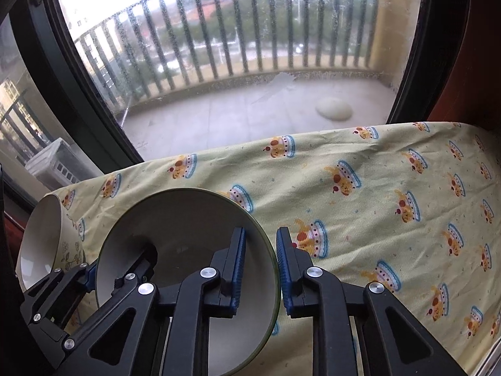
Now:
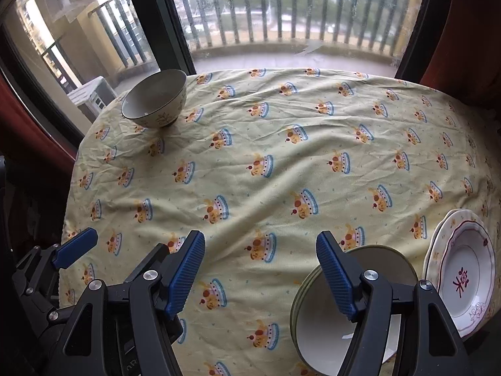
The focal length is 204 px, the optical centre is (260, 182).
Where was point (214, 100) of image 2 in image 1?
hidden
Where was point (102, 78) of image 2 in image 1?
[61, 140]
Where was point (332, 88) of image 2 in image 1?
[321, 182]
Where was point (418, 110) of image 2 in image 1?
[453, 176]
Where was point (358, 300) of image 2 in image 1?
on the gripper
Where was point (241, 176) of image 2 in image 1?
out of view
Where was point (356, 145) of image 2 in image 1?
hidden
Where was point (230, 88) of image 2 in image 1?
hidden
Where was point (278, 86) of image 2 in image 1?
hidden
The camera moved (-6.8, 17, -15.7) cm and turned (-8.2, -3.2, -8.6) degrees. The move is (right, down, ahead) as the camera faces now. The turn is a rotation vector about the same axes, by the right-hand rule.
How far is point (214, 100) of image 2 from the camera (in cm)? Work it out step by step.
Match in image 1: hidden, so can't triangulate
Depth by eye ≈ 36.0 cm
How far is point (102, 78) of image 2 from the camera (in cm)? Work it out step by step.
Match in image 1: (61, 140)
Lens distortion: too large to triangulate
Depth by eye ≈ 102.4 cm
